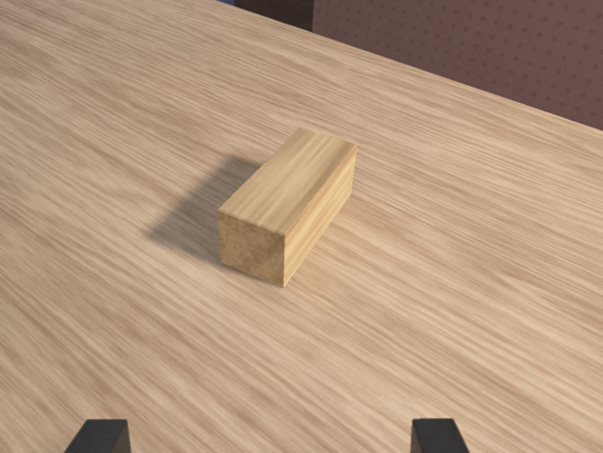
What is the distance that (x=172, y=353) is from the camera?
0.170 m

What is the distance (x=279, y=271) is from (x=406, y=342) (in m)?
0.050

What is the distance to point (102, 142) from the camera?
10.17 inches

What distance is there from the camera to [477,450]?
0.150m

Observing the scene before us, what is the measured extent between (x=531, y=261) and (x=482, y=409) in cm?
7.4

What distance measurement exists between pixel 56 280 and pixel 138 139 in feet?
0.314

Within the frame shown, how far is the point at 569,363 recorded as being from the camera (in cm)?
17.4

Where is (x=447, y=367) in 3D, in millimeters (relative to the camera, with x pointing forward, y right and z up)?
(170, 47, -46)

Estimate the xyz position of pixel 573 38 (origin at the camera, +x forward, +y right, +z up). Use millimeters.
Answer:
(580, 299, 207)

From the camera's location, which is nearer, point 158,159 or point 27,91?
point 158,159

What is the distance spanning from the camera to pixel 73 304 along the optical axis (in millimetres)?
183

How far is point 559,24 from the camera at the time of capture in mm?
581

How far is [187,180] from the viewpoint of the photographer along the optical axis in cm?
23.9

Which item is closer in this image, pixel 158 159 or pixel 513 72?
pixel 158 159

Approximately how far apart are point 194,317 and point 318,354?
0.045m

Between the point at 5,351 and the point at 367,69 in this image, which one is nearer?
the point at 5,351

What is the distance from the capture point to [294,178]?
0.198 metres
